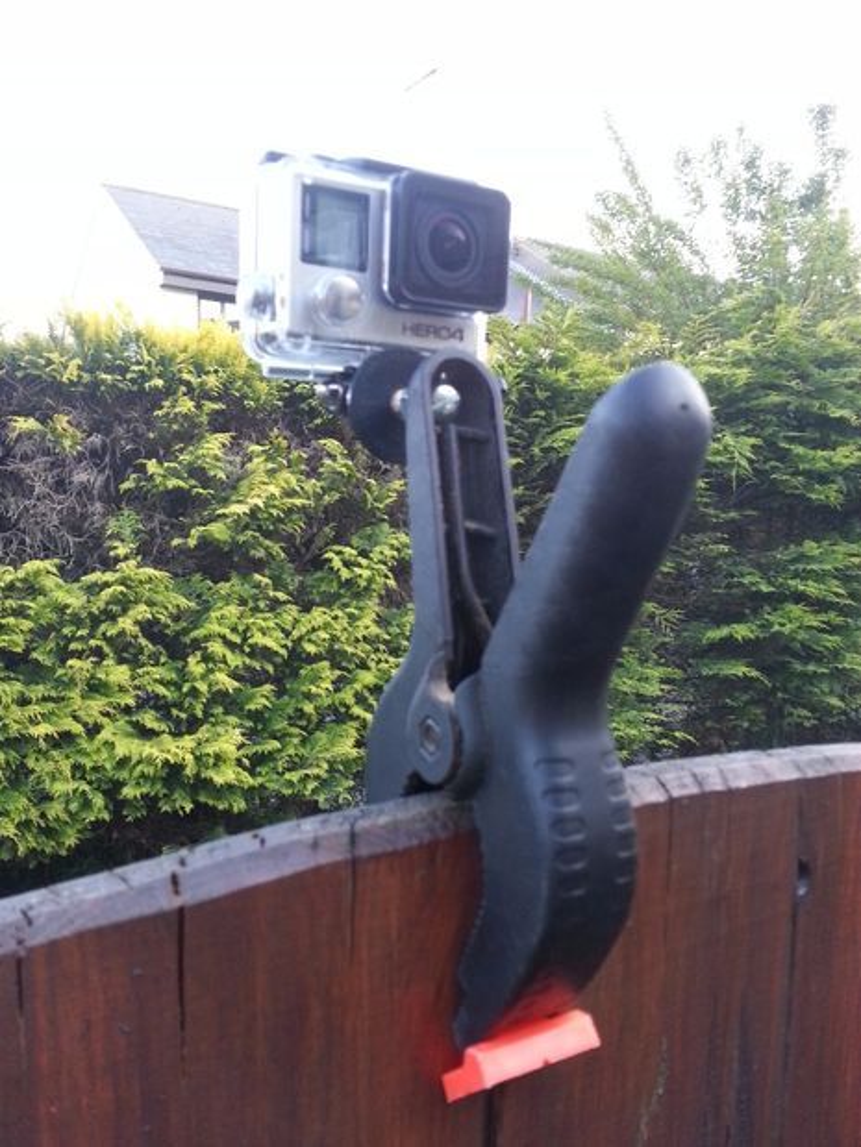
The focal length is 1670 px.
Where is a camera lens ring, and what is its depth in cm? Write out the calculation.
Pixel: (449, 246)
Endpoints: (441, 209), (452, 283)
Size in pixels = √((452 - 441)² + (283 - 209)²) = 75 px
Actual size ≈ 2.0 cm
Distance from the camera = focal length · actual size / size in pixels = 1670 · 2.0 / 75 = 44.5 cm
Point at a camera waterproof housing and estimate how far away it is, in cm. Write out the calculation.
Pixel: (365, 263)
Endpoints: (241, 278), (508, 246)
Size in pixels = √((508 - 241)² + (278 - 246)²) = 269 px
Actual size ≈ 7.0 cm
Distance from the camera = focal length · actual size / size in pixels = 1670 · 7.0 / 269 = 43.5 cm
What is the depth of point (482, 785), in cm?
40.1
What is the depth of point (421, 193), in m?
0.436
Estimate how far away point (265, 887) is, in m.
0.390
